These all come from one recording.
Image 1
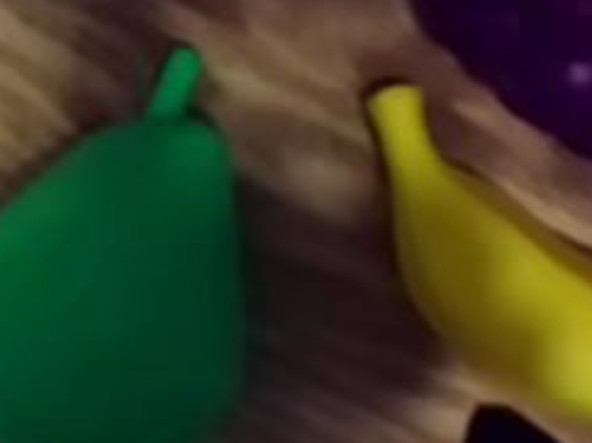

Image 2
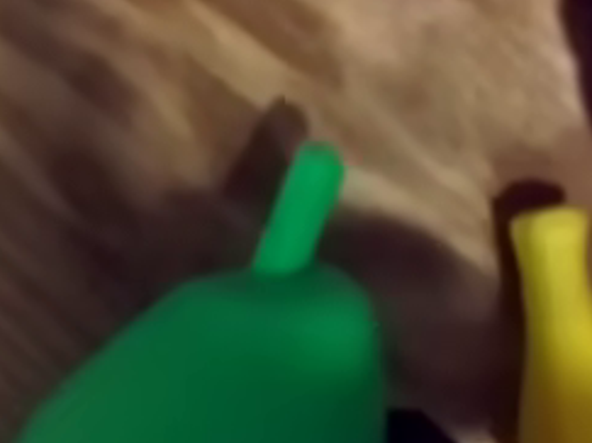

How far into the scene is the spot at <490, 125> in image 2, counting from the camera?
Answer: approx. 5.7 in
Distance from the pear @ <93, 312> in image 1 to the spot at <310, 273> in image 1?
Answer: approx. 2.5 in
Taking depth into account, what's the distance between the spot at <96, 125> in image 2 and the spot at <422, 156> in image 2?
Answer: approx. 2.0 in
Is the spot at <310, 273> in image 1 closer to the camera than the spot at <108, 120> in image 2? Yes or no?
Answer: no
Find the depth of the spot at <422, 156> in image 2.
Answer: approx. 5.7 in
